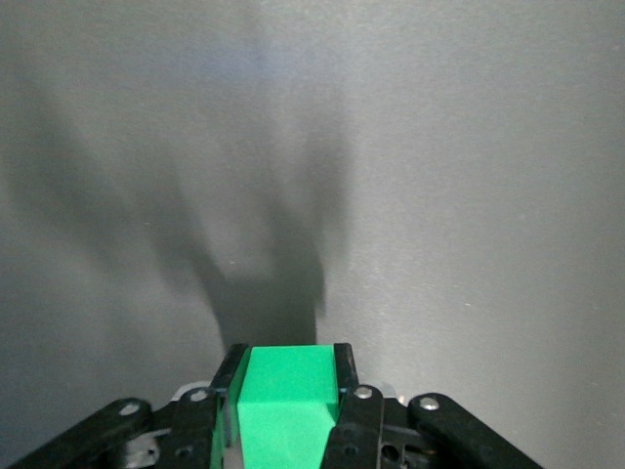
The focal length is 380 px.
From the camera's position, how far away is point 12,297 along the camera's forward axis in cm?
17.0

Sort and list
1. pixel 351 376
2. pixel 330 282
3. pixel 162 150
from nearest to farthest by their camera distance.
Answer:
1. pixel 351 376
2. pixel 162 150
3. pixel 330 282

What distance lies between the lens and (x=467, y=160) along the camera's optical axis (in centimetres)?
16.2

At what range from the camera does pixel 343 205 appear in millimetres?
165

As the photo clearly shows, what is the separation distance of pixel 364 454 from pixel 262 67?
133mm

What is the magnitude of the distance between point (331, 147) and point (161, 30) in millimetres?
76

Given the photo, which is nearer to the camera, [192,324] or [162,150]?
[162,150]

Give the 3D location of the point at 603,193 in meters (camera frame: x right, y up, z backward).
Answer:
(0.131, 0.020, -0.171)

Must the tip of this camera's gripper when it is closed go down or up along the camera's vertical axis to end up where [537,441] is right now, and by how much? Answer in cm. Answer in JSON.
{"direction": "down", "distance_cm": 5.7}

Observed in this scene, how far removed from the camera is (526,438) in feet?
0.719

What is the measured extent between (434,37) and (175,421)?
0.158 meters

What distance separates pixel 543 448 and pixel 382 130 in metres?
0.212

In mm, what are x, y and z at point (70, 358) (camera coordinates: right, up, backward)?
(-119, -58, -183)

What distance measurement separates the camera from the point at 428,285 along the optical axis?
18.2 centimetres

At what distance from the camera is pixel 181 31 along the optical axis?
0.455 feet

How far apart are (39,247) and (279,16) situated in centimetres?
13.9

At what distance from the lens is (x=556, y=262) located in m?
0.181

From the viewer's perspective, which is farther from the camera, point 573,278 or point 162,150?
point 573,278

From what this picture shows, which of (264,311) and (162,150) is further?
(264,311)

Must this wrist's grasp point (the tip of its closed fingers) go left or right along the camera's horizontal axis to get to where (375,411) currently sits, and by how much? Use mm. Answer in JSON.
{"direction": "right", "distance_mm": 27}

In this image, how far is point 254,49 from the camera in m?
0.142

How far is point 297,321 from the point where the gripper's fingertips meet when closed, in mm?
29

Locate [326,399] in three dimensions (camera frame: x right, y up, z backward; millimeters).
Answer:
(4, -56, -132)

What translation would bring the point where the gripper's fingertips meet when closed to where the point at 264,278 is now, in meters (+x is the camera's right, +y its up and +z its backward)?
(-0.013, 0.044, -0.010)

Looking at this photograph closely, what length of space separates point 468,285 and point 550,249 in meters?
0.042

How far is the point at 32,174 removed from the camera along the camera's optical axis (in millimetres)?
152

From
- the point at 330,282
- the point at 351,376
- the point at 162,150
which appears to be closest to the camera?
the point at 351,376
